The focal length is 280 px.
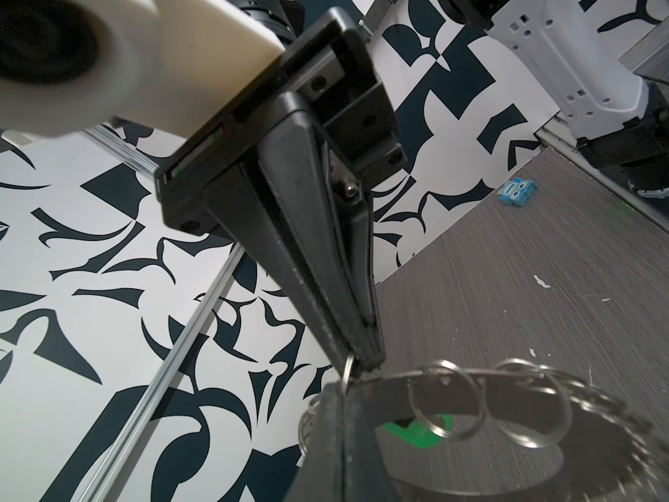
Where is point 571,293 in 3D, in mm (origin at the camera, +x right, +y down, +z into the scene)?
(352, 58, 410)

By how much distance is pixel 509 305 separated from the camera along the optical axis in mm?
484

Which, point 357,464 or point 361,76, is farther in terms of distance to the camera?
point 361,76

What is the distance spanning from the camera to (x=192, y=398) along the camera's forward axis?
598 millimetres

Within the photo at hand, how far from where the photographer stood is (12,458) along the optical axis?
0.42m

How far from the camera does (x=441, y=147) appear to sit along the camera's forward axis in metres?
0.69

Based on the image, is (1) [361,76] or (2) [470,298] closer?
(1) [361,76]

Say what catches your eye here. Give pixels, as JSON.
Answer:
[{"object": "green key", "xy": [414, 430]}, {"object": "keyring", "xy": [445, 393]}]

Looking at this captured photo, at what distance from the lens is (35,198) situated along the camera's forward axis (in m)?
0.61

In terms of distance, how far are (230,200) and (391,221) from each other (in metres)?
0.76

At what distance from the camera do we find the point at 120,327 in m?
0.58

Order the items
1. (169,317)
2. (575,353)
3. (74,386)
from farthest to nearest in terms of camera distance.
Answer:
(169,317), (74,386), (575,353)

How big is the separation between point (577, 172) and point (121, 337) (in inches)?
36.39

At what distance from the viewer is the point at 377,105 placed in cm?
11.1

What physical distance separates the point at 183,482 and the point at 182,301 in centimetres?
33.5

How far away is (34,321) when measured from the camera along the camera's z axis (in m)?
0.51

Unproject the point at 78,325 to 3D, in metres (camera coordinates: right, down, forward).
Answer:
(-0.482, 0.130, 0.544)

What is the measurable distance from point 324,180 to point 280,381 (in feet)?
2.43
